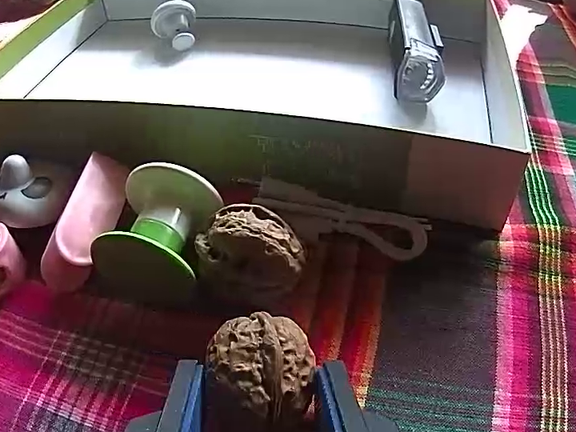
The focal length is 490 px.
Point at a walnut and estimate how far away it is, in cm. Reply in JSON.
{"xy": [251, 245], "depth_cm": 13.4}
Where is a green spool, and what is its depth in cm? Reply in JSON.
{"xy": [159, 225], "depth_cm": 14.3}
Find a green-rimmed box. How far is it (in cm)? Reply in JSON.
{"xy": [227, 133], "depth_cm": 16.1}
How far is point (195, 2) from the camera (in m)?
0.273
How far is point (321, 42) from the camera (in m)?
0.246
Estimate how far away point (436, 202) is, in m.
0.157
